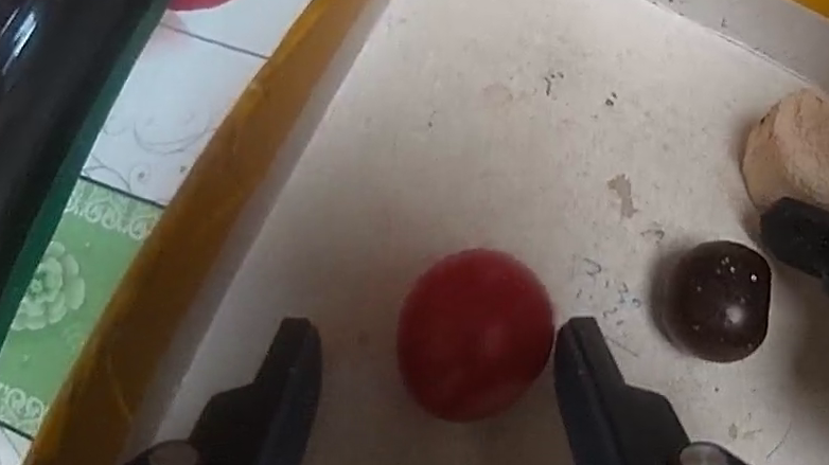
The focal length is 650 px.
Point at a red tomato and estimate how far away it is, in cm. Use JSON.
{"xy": [476, 328], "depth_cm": 11.2}
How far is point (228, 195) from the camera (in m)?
0.115
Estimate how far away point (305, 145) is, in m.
0.146
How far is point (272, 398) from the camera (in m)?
0.089
